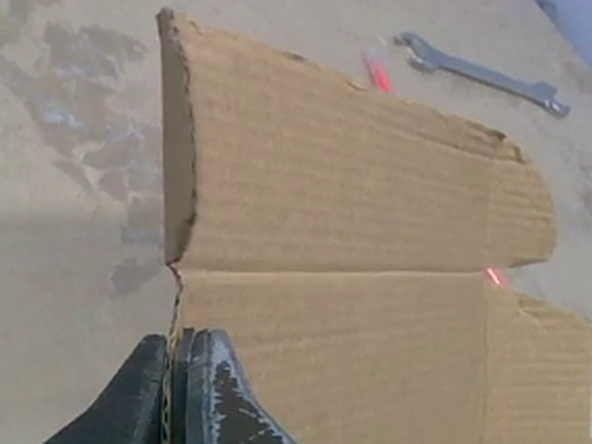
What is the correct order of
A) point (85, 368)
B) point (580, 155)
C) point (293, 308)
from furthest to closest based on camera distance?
point (580, 155)
point (85, 368)
point (293, 308)

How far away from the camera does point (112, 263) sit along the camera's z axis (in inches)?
14.22

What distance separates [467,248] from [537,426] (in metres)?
0.077

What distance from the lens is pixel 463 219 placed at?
25.6 centimetres

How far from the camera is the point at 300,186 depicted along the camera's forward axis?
0.190 meters

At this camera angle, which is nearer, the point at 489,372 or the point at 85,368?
the point at 489,372

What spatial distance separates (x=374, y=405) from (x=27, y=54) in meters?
0.277

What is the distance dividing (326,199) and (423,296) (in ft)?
0.168

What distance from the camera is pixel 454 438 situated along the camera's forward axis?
25.3 cm

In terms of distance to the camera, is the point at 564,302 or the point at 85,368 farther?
the point at 564,302

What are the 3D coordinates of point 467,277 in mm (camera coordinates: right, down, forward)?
(48, 16, 257)

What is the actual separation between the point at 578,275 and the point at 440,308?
350 millimetres

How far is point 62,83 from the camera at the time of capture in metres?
0.416

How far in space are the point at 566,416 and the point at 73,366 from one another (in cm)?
17.4

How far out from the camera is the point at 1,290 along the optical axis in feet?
1.059

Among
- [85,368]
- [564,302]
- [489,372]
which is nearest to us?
[489,372]

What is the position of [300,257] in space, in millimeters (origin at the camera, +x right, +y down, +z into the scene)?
(0, 7, 190)

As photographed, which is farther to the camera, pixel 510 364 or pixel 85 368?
pixel 85 368

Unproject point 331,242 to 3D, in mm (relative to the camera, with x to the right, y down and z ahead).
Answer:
(7, 4, 199)

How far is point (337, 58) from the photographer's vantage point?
1.895 feet

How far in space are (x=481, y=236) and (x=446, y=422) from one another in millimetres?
55

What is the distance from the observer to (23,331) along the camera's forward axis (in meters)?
0.318

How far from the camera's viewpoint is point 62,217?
36.2cm
